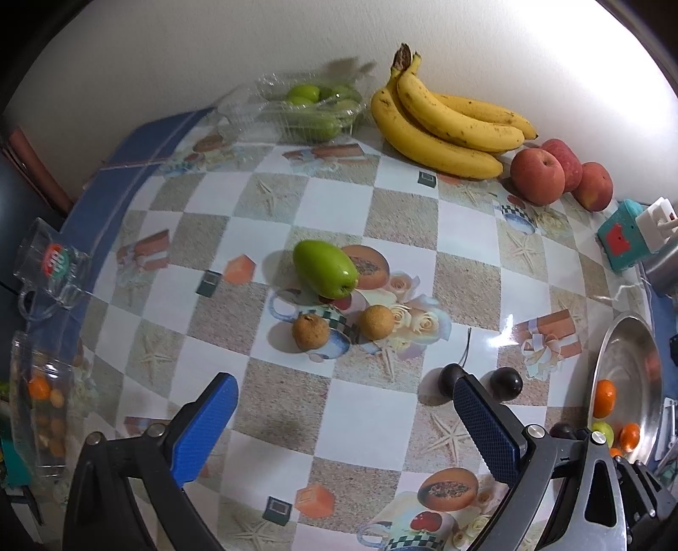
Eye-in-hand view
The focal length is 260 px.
What's the range from the camera to the spot at x=206, y=336? Give it in cm. 19.7 cm
What's the range from the camera to the green fruit @ x=325, y=269? Give it in cm. 18.2 cm
What's the range from the camera to the spot at x=159, y=387? Give it in cm. 18.0 cm
What's the range from the camera to the spot at x=414, y=304? Give it in cm. 20.5 cm
What's the range from the camera to the spot at x=427, y=385? Give it in cm. 18.3 cm
What's the range from the camera to the spot at x=447, y=359? Give it in cm. 18.9 cm
Q: distance between the green fruit @ x=325, y=269 and the spot at x=409, y=378? Give it in cm. 10.1 cm
